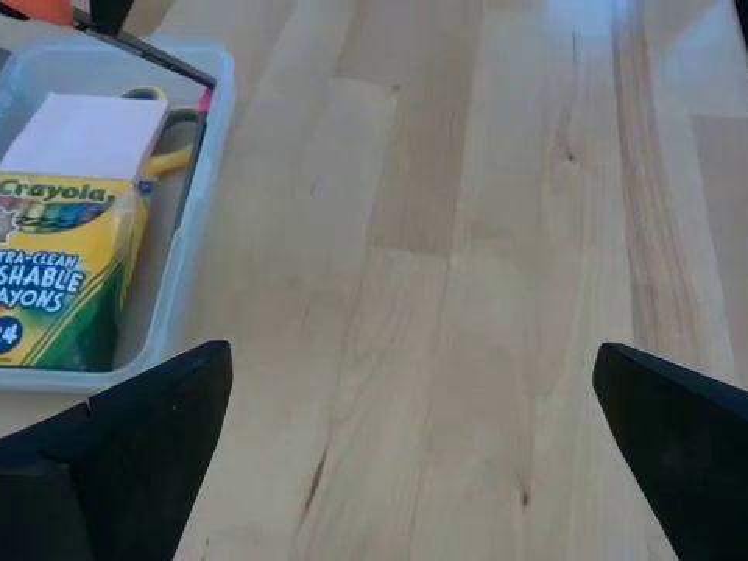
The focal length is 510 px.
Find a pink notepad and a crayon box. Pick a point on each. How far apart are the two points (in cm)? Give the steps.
Pink notepad: pixel (88, 133), depth ~ 29.2 cm
Crayon box: pixel (30, 273), depth ~ 22.5 cm
Offset in the image plane ~ 8.4 cm
Depth offset = 29.2 - 22.5 = 6.7 cm
Straight-line distance = sqrt(offset in the image plane**2 + depth offset**2) = sqrt(8.4**2 + 6.7**2) = 10.7 cm
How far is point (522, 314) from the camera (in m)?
0.257
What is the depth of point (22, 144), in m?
0.284
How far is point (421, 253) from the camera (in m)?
0.275
